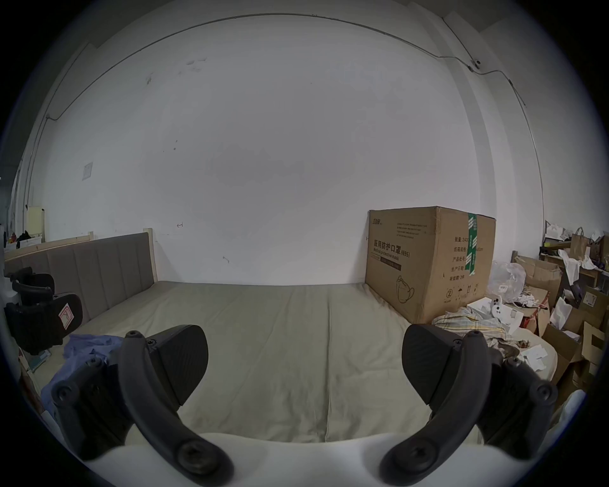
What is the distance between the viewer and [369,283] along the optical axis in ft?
3.667

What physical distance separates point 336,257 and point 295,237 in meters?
0.297

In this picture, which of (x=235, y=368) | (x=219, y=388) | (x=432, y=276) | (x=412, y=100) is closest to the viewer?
(x=219, y=388)

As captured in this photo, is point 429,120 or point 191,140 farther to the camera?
point 429,120

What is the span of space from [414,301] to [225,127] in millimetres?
1452

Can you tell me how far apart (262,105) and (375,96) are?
2.774 ft

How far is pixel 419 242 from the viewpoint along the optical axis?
649mm

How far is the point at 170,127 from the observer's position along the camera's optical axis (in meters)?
0.886

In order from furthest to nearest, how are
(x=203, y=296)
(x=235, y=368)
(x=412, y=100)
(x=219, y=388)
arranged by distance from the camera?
(x=412, y=100) → (x=203, y=296) → (x=235, y=368) → (x=219, y=388)

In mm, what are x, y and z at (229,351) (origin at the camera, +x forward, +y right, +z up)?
(479, -239, -343)

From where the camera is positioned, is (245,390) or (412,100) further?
(412,100)

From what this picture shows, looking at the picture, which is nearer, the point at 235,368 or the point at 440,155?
the point at 235,368

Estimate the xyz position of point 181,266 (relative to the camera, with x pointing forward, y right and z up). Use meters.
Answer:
(1.042, -0.841, -0.152)

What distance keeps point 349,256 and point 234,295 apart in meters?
0.753

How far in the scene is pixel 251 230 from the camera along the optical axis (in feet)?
3.519

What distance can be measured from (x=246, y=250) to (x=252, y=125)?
820 mm

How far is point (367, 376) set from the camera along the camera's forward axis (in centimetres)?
39.0

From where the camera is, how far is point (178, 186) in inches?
38.25

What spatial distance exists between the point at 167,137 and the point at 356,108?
4.506ft

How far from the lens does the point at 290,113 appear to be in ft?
3.242

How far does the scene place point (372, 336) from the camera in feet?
1.901

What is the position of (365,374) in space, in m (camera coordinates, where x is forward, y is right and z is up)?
(0.399, 0.170, -0.365)

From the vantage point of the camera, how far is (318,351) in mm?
511
